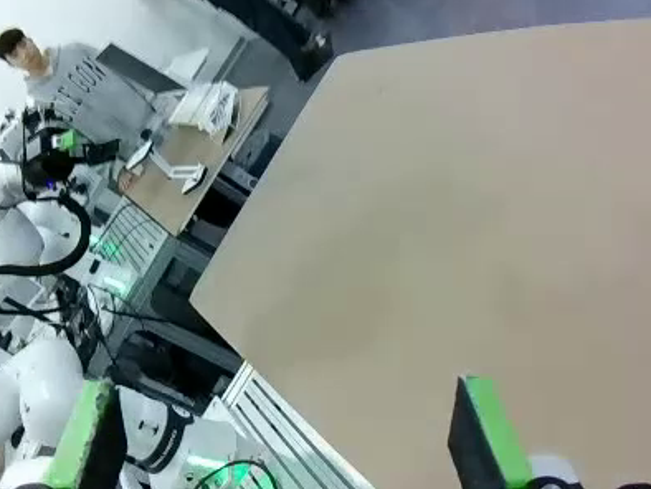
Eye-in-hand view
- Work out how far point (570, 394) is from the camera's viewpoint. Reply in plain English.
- That's 46.7 cm.
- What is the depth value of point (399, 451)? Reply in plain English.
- 57.8 cm.
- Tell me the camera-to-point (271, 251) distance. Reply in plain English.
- Around 100.3 cm.
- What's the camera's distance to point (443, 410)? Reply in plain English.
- Somewhere near 56.7 cm.
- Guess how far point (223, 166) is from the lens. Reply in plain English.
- The camera is 200.9 cm from point (223, 166).
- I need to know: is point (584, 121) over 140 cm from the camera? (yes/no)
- no
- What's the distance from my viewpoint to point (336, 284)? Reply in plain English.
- About 81.0 cm.
